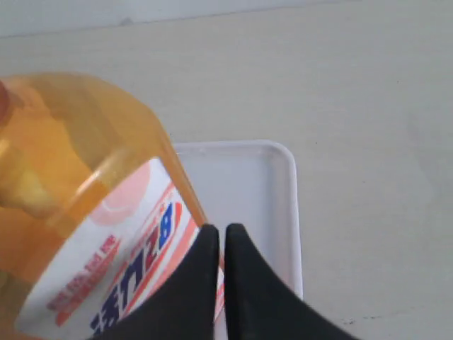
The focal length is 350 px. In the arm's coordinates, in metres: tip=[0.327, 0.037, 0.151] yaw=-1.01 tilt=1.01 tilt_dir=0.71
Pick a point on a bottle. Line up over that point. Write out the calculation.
Bottle: pixel (84, 162)
Where the gripper would land: (267, 335)
Error right in the picture ~ -0.033 m
Error up in the picture ~ 0.013 m
Picture right, in the arm's axes = (cos(yaw), sin(yaw)) = (cos(-1.01), sin(-1.01)) = (0.532, -0.847)
Picture up, in the arm's axes = (-sin(yaw), cos(yaw)) = (0.847, 0.532)
Move = error right * picture right + error up * picture up = -0.033 * (0.532, -0.847) + 0.013 * (0.847, 0.532) = (-0.007, 0.035) m
Target = tip + move = (0.327, 0.037) + (-0.007, 0.035) = (0.320, 0.072) m
Distance to move = sqrt((-0.007)**2 + 0.035**2) = 0.036 m
Already lined up (within 0.02 m)? 0.036 >= 0.02, so no
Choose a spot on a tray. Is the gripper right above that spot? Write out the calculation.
Tray: pixel (248, 184)
Where the gripper would land: (267, 335)
Error right in the picture ~ -0.010 m
Error up in the picture ~ 0.128 m
Picture right, in the arm's axes = (cos(yaw), sin(yaw)) = (cos(-1.01), sin(-1.01)) = (0.532, -0.847)
Picture up, in the arm's axes = (-sin(yaw), cos(yaw)) = (0.847, 0.532)
Move = error right * picture right + error up * picture up = -0.010 * (0.532, -0.847) + 0.128 * (0.847, 0.532) = (0.103, 0.077) m
Target = tip + move = (0.327, 0.037) + (0.103, 0.077) = (0.430, 0.114) m
Distance to move = sqrt(0.103**2 + 0.077**2) = 0.129 m
Lined up (within 0.02 m)? 0.129 >= 0.02, so no
